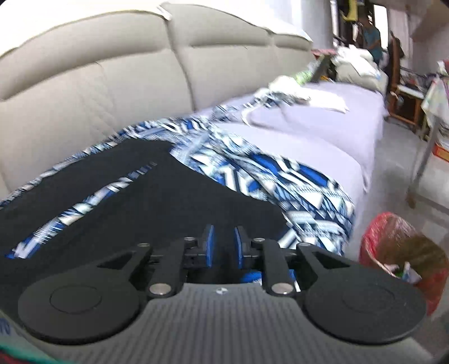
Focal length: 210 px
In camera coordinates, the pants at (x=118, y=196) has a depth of 9.8 inches.
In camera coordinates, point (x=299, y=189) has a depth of 10.8 inches.
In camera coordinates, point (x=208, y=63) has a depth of 27.0 inches.
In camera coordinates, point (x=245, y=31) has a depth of 31.2 inches.
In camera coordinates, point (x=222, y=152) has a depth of 13.5 inches.
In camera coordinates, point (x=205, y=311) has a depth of 1.9 inches.
